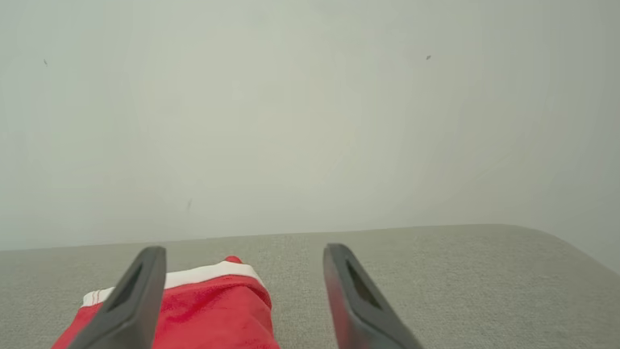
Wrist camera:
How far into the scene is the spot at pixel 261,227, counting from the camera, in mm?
679 millimeters
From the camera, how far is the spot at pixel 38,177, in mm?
635 millimeters
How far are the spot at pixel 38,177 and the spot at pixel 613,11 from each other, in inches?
36.1 inches
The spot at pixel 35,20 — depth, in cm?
58.8 centimeters
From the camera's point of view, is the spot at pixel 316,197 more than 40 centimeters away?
yes
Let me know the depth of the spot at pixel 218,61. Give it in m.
0.620 meters
